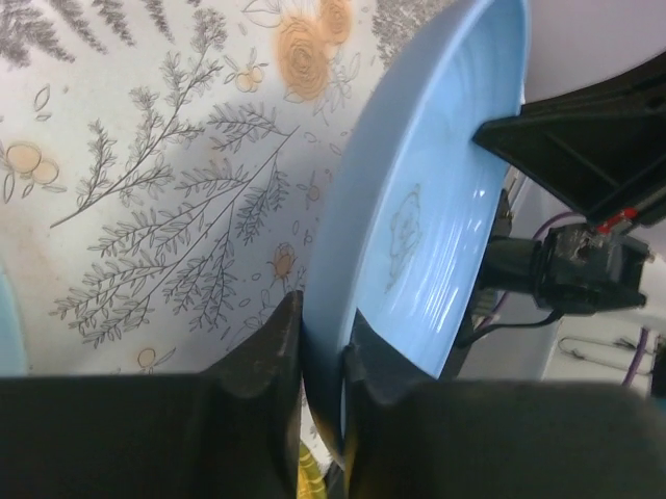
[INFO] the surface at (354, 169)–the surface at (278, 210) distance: 14 centimeters
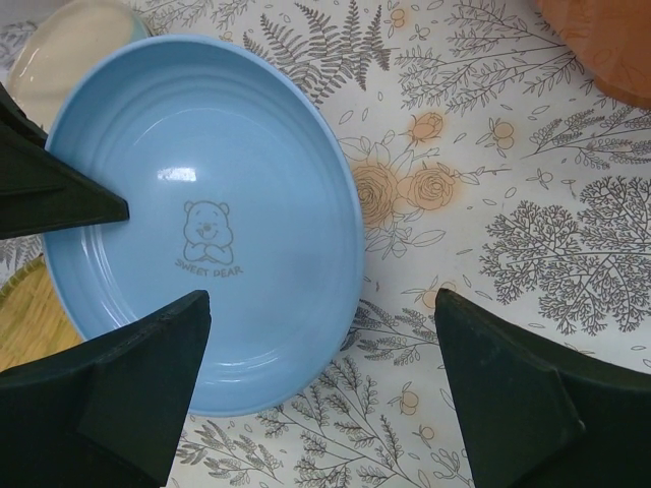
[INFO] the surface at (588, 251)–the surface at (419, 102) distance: 13 centimeters
